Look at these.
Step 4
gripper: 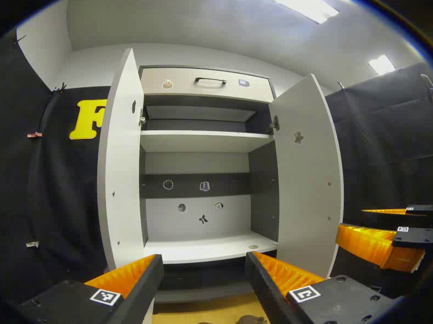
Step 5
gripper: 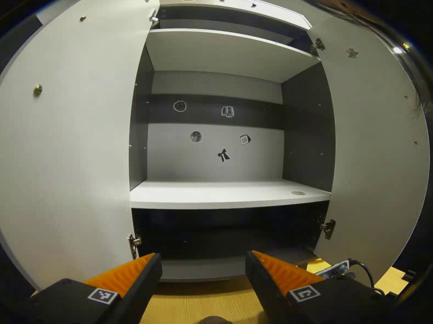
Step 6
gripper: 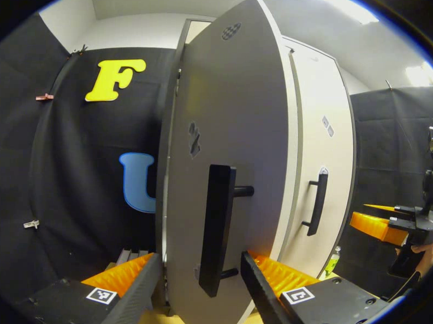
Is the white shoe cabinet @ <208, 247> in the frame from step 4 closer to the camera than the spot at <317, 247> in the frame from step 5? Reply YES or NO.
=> NO
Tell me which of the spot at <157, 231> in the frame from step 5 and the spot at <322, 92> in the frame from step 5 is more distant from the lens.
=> The spot at <157, 231> in the frame from step 5
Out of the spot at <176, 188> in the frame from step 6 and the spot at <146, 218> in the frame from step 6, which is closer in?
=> The spot at <176, 188> in the frame from step 6
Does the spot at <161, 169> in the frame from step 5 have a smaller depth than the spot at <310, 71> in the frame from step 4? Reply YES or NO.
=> YES
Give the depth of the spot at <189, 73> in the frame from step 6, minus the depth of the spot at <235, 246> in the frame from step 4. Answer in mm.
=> -253 mm
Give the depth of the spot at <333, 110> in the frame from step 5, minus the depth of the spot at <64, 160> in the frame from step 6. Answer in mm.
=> -242 mm
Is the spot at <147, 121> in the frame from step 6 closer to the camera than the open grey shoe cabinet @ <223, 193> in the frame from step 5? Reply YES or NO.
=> NO
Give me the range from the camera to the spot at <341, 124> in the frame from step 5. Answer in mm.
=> About 343 mm
